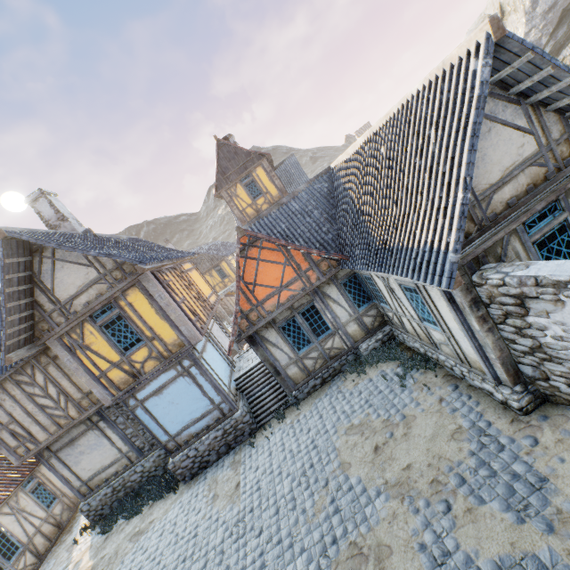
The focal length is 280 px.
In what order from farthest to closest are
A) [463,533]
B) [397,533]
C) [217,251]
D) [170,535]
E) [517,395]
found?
[217,251] → [170,535] → [517,395] → [397,533] → [463,533]

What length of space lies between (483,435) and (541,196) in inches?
190

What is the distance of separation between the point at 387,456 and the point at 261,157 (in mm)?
19498

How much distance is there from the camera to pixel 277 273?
9422mm

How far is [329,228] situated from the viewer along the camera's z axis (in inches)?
415

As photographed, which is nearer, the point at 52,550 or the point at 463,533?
the point at 463,533

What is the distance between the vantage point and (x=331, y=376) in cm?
1059

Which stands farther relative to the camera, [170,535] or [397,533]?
[170,535]

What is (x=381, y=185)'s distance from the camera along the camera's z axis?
711 centimetres

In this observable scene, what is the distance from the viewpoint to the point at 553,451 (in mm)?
4895

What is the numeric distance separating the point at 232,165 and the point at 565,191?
19.0 meters

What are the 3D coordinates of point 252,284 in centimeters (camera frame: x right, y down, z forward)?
(-106, -1, 932)

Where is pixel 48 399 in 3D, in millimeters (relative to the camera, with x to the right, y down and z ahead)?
(-8777, 4248, 10578)

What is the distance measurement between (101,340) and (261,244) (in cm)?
640

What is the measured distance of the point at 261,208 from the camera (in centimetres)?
2119

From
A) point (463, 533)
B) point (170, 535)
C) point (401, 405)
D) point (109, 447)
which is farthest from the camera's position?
point (109, 447)

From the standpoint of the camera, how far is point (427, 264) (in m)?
5.09

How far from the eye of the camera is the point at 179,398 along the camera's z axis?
10297 mm

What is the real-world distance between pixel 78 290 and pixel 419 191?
10.3 meters

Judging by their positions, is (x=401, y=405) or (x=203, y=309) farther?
(x=203, y=309)

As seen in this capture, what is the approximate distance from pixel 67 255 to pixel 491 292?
11.5 meters

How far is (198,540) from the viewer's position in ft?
26.0

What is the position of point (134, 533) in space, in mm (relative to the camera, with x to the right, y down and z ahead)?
(-5206, 8584, 9828)
